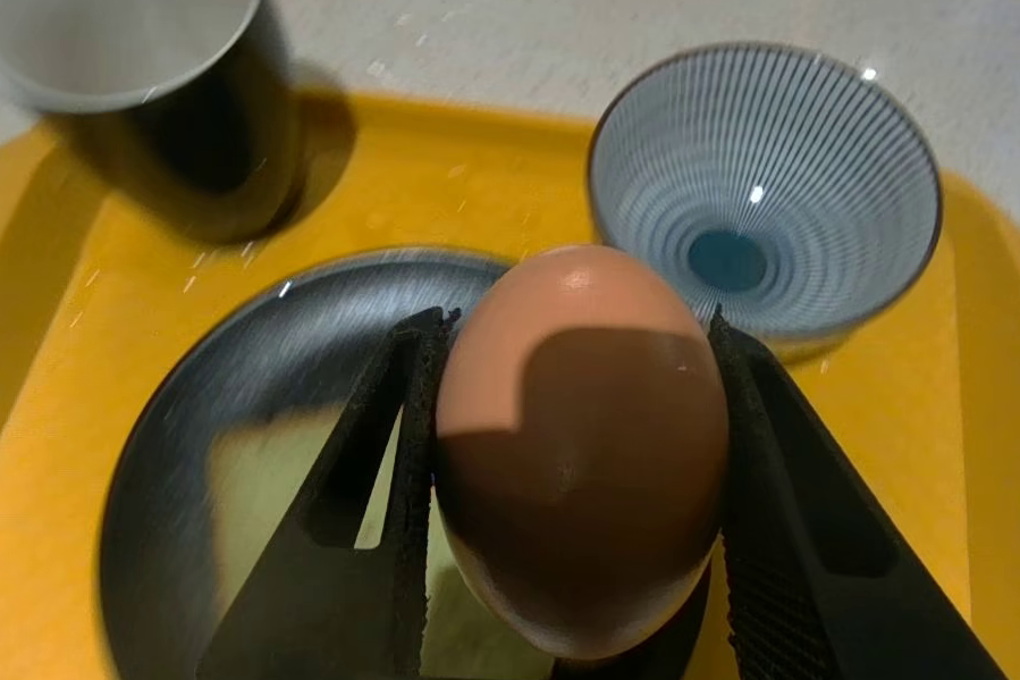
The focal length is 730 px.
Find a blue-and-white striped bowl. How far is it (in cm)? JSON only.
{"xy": [761, 167], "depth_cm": 26.7}
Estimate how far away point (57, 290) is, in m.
0.290
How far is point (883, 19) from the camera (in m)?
0.333
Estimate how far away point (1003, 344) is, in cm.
25.2
